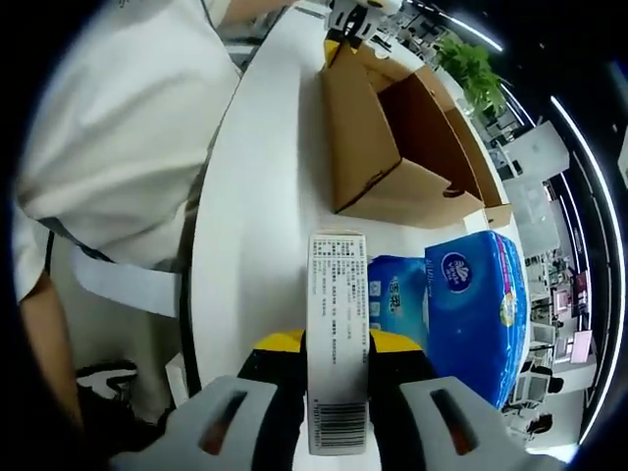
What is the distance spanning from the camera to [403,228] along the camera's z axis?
24.2 cm

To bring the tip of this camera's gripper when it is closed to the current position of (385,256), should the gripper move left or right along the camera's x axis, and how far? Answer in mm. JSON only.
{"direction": "right", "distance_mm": 33}

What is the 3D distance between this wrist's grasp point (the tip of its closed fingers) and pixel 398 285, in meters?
0.04

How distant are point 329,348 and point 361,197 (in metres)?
0.12

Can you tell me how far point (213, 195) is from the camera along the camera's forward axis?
0.15m

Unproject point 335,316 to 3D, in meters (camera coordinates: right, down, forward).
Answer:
(0.002, 0.034, 0.086)

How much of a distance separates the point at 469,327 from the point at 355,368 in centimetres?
6.8

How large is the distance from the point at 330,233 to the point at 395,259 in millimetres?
76

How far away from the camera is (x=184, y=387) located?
10.1 centimetres

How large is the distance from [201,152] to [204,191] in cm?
5.9

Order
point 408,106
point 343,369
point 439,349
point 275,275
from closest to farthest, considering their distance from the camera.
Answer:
point 343,369
point 439,349
point 275,275
point 408,106

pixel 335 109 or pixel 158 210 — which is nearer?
pixel 158 210

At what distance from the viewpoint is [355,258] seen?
3.77 inches

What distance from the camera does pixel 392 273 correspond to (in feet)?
0.47

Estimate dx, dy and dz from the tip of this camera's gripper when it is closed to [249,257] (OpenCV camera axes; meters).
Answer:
(-0.074, -0.041, 0.024)

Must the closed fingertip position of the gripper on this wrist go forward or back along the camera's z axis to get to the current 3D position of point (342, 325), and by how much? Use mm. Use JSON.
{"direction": "back", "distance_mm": 43}

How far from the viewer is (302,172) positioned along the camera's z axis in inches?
7.80

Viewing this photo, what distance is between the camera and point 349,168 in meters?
0.18

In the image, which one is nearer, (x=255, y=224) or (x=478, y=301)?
(x=478, y=301)

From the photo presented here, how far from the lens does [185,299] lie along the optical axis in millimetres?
178

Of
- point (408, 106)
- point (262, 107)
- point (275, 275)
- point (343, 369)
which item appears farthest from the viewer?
point (408, 106)

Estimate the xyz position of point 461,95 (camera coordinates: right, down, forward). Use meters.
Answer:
(0.506, -0.554, 0.529)

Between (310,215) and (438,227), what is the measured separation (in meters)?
0.17

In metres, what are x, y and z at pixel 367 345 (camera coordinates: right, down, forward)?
(0.017, 0.048, 0.082)

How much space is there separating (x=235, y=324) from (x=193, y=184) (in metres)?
0.15

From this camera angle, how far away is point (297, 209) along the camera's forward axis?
0.18 metres

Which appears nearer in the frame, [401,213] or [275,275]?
[275,275]
